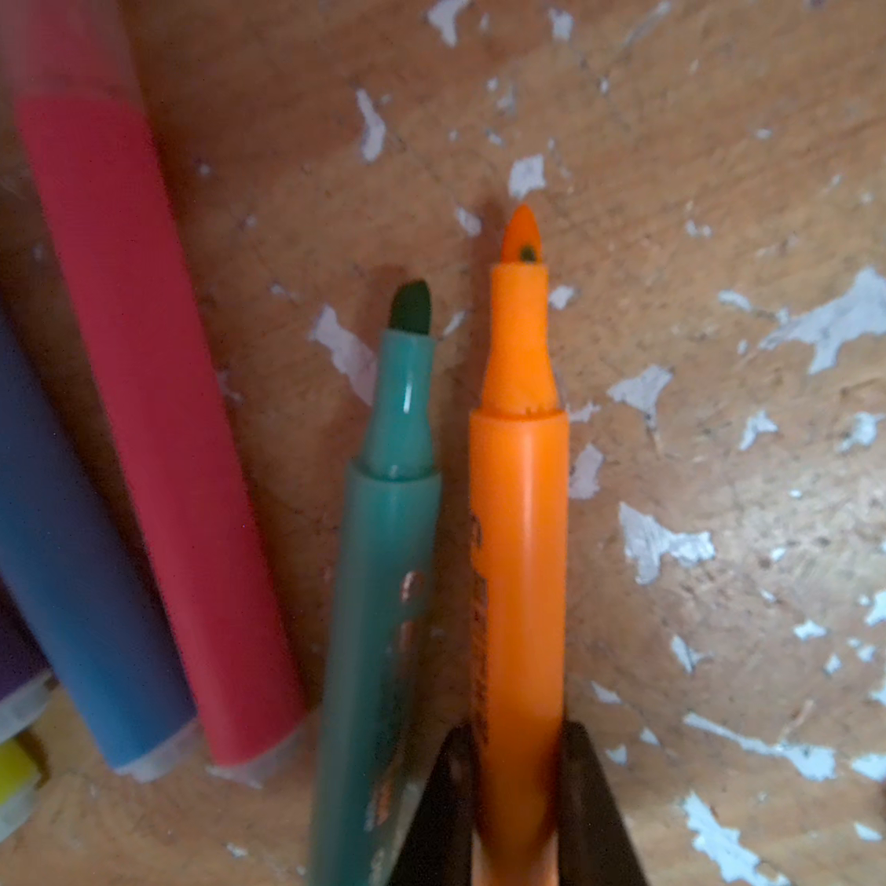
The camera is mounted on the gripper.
- Does moving the pink pen at (149, 410) rightward, as the camera sees it, eat into the gap between it and the uncapped green pen at (393, 571)?
a. no b. yes
- b.
- If someone pokes the right side of the pink pen at (149, 410) from the camera's perspective, does it slide farther or closer with respect to the uncapped green pen at (393, 571)?
a. farther b. closer
- a.
- Suppose the picture is drawn on a screen starting at its top row. Which shows up first, the uncapped green pen at (393, 571) or the pink pen at (149, 410)?
a. the uncapped green pen b. the pink pen
- b.
